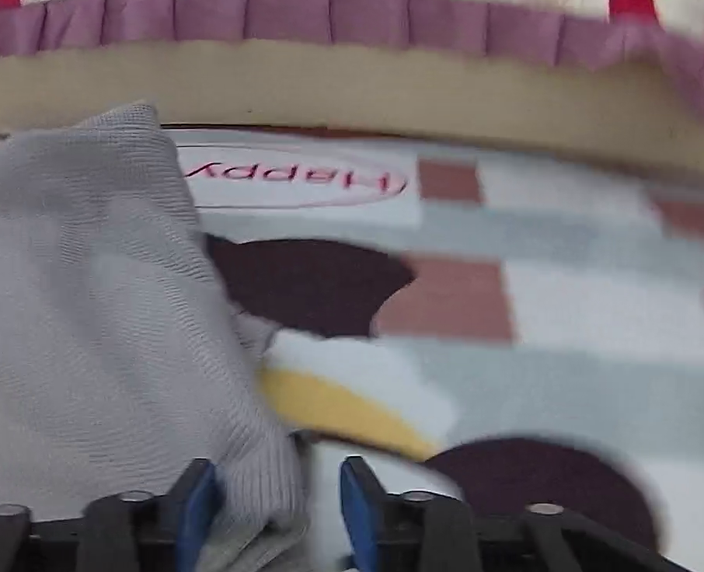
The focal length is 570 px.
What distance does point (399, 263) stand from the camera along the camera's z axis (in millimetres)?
320

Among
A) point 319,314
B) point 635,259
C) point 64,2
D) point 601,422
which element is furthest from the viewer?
point 64,2

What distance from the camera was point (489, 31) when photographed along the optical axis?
1.294ft

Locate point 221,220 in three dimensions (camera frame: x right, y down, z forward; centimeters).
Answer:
(-7.9, -4.1, 34.9)

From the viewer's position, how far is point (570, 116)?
0.439m

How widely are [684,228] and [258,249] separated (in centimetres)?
30.7

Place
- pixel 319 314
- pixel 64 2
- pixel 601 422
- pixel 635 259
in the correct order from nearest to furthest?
pixel 601 422 → pixel 319 314 → pixel 635 259 → pixel 64 2

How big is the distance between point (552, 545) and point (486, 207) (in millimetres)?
319

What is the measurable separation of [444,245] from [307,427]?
155 mm

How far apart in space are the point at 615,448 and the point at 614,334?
0.247 feet

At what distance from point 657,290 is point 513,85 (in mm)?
201

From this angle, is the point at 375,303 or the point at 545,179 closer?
the point at 375,303

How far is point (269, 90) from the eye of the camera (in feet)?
1.475

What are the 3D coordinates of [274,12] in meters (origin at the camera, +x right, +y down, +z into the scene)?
(-0.053, -0.209, 0.407)

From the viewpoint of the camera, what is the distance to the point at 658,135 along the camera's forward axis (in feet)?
1.434

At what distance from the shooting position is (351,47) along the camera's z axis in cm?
42.3

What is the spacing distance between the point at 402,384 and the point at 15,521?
0.190 meters

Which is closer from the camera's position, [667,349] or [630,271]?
[667,349]

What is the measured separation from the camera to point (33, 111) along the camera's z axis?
463 mm

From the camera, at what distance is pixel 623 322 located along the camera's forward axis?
0.955 ft

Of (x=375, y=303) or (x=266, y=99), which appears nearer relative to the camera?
(x=375, y=303)

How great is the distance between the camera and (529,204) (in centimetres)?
38.4

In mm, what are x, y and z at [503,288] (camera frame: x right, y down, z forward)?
(82, 1, 308)
